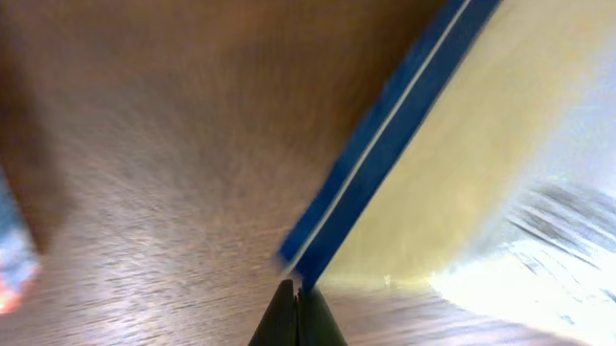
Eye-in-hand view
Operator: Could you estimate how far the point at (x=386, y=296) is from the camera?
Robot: 0.143 metres.
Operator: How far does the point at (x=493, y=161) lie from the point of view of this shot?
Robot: 0.121 metres.
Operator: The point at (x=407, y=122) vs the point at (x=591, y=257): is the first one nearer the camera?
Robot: Yes.
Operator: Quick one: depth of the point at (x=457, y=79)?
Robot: 0.106 metres.
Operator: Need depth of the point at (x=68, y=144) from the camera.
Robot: 0.101 metres.
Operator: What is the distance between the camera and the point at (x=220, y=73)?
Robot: 0.096 metres.
